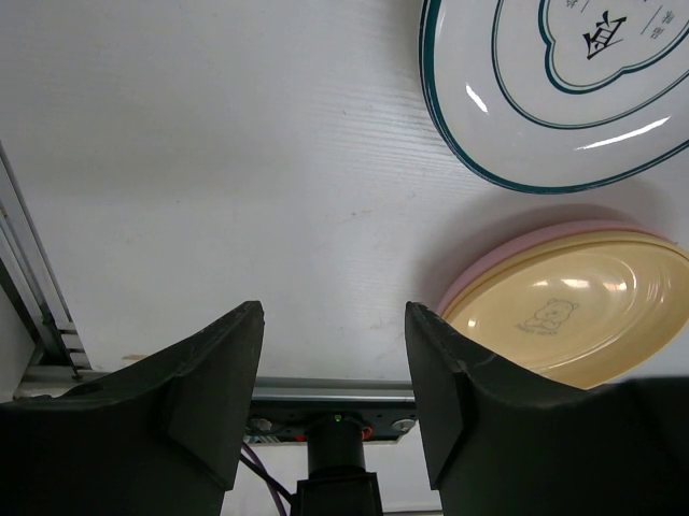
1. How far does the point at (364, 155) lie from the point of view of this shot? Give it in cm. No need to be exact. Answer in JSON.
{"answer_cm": 25}
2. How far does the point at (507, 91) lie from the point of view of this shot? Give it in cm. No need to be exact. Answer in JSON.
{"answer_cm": 22}
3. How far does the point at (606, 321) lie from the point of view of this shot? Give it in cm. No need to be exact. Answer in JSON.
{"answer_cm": 37}
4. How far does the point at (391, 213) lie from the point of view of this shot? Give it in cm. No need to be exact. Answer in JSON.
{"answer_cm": 28}
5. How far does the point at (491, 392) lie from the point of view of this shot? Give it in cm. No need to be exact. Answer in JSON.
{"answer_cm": 7}
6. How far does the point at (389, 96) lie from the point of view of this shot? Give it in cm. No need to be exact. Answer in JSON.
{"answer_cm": 22}
